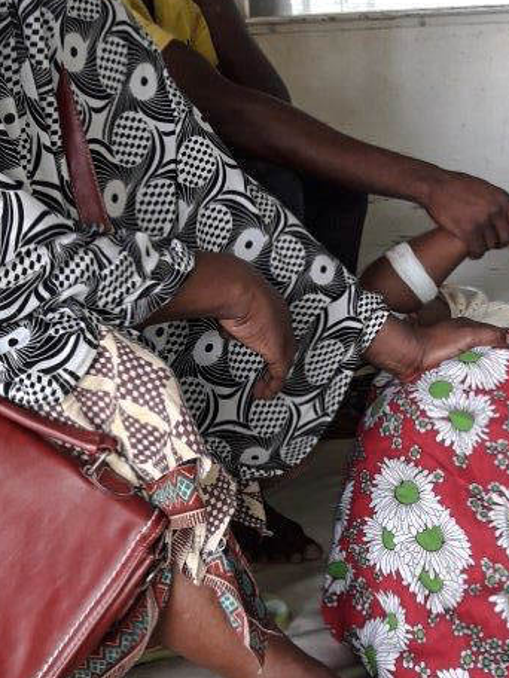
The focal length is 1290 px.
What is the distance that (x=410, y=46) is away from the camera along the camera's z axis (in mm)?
3113

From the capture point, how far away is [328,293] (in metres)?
1.79

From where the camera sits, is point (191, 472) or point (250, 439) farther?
point (250, 439)

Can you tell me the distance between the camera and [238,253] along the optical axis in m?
1.78

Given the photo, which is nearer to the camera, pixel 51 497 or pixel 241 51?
pixel 51 497

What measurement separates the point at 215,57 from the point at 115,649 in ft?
4.51

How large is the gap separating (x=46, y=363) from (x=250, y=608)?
391 millimetres

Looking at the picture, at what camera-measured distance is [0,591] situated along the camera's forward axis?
139cm

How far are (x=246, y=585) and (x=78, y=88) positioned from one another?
2.15ft

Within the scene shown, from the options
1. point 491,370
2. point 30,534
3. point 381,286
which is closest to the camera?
point 30,534

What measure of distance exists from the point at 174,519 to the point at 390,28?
1.98m

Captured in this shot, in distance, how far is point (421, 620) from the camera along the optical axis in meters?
1.56

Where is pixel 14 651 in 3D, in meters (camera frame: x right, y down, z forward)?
(-0.25, 0.33, 1.39)

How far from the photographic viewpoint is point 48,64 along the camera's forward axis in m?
1.58

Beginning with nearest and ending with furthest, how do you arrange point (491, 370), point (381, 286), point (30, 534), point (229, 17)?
point (30, 534) → point (491, 370) → point (381, 286) → point (229, 17)

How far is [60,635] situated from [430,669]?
0.46m

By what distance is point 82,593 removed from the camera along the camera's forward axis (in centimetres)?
139

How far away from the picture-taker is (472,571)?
1.54 metres

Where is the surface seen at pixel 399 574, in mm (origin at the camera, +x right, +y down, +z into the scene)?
(182, 296, 1599)

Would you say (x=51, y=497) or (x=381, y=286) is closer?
(x=51, y=497)

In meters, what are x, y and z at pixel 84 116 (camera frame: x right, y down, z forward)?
(-0.21, -0.28, 1.65)

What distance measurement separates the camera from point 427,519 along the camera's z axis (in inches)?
62.8

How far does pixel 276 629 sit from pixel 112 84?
28.6 inches
